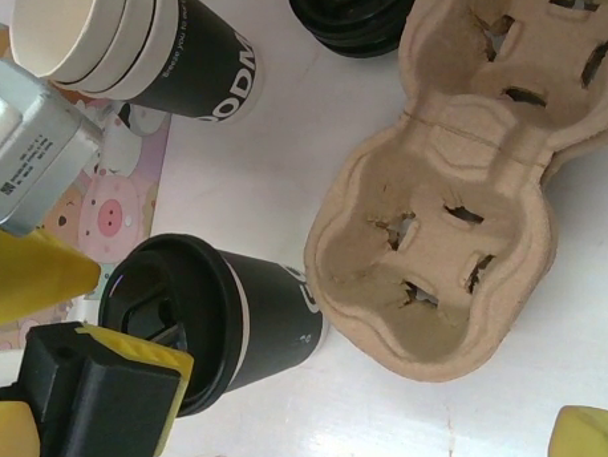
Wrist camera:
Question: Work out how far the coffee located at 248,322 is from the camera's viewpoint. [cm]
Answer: About 23.3 centimetres.

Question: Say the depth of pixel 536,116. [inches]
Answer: About 9.3 inches.

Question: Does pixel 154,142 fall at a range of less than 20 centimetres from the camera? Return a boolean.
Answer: False

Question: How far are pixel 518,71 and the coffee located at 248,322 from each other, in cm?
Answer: About 17.7 centimetres.

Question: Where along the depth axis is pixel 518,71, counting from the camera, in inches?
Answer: About 10.1 inches.

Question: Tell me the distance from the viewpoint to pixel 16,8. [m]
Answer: About 0.295 metres.

